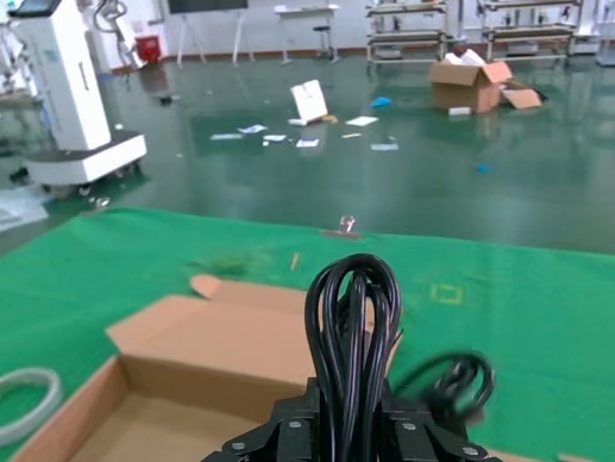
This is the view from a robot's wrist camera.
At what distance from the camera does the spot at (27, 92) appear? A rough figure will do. 20ft
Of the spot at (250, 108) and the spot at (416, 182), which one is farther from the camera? the spot at (250, 108)
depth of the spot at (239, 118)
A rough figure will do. 16ft
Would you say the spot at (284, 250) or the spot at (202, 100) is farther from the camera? the spot at (202, 100)
